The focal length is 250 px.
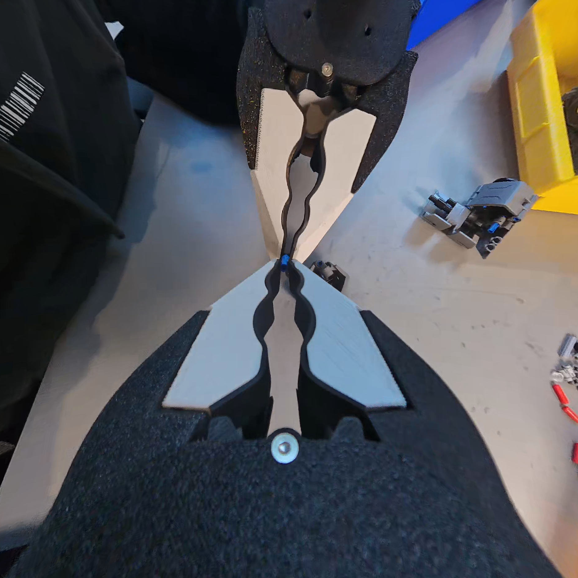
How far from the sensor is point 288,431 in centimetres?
20.1

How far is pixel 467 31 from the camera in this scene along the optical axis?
308mm

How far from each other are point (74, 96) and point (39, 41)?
1.16 inches

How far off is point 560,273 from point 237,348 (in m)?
0.336

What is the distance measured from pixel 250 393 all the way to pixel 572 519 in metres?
0.321

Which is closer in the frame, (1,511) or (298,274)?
(298,274)

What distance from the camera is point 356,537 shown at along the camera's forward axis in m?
0.041

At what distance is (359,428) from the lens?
58 mm

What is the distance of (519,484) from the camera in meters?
0.209

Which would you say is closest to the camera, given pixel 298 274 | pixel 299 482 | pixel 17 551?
pixel 299 482

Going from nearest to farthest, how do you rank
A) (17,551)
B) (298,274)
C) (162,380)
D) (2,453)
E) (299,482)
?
(299,482)
(162,380)
(298,274)
(17,551)
(2,453)

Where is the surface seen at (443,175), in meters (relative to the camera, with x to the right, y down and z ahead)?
(0.164, -0.121, 0.265)

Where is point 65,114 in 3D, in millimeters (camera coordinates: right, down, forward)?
(-149, -116, 164)

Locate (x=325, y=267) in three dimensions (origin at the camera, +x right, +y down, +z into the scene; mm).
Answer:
(32, -19, 221)

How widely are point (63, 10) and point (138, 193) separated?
0.120 meters

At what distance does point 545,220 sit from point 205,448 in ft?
1.210

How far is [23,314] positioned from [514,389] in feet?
1.263

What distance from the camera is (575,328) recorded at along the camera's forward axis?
0.239m

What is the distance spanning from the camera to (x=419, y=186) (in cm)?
26.0

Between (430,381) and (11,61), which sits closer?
(430,381)

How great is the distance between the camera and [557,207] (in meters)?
0.250

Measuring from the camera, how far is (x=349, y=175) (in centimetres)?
14.3

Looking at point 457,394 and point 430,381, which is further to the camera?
point 457,394
